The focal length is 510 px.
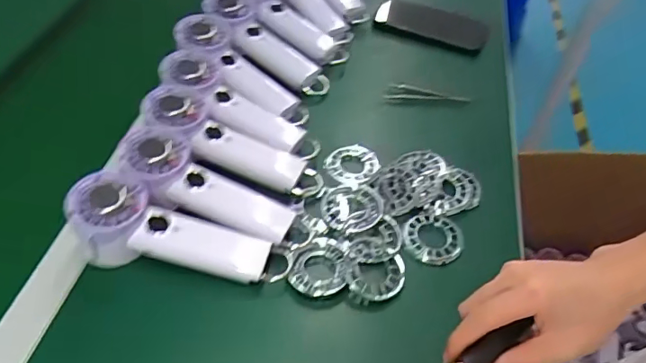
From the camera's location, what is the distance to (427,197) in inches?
20.59

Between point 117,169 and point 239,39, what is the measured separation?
280 mm

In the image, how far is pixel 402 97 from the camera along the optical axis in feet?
2.13

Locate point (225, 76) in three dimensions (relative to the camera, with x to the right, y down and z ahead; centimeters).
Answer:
(-11.5, -12.4, 59.8)

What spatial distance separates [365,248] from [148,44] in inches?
46.59

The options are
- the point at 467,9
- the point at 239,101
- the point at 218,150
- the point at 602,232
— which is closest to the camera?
the point at 218,150

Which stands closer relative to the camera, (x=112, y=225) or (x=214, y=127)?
(x=112, y=225)

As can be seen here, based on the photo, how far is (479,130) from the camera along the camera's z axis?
2.045 feet

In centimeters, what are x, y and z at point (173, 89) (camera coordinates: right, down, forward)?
(-16.2, -9.9, 54.6)

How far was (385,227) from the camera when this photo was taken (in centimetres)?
50.3

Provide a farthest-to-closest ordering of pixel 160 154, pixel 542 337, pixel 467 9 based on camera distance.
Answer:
pixel 467 9 > pixel 160 154 > pixel 542 337

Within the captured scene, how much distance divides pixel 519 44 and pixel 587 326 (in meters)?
2.17

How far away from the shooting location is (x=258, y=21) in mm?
692

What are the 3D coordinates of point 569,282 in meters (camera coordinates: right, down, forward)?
(0.181, 0.074, 0.370)

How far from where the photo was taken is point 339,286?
44.5 cm

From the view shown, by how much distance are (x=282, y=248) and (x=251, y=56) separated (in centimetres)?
30.2

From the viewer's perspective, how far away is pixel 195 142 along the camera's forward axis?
509mm

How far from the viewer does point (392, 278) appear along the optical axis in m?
0.46

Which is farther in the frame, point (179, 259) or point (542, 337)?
point (179, 259)

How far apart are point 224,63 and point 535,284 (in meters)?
0.44

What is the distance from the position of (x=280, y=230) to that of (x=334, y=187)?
9.1 centimetres

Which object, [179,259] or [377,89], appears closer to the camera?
[179,259]

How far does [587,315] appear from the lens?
0.37 metres
